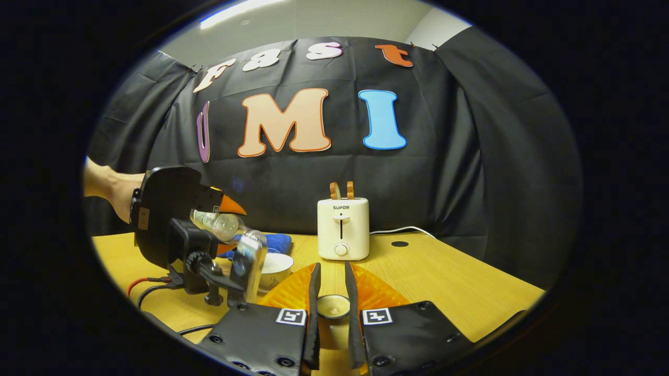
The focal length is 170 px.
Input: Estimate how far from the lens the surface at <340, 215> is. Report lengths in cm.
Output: The camera is 38.5cm from the surface at <340, 215>.
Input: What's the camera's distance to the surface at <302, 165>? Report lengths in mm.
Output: It's 629mm away.
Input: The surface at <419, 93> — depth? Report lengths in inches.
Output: 22.5in or so.
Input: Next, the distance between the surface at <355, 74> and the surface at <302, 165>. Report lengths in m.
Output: It's about 0.565m.
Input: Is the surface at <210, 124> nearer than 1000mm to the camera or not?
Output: Yes.
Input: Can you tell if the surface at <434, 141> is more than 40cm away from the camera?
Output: Yes.
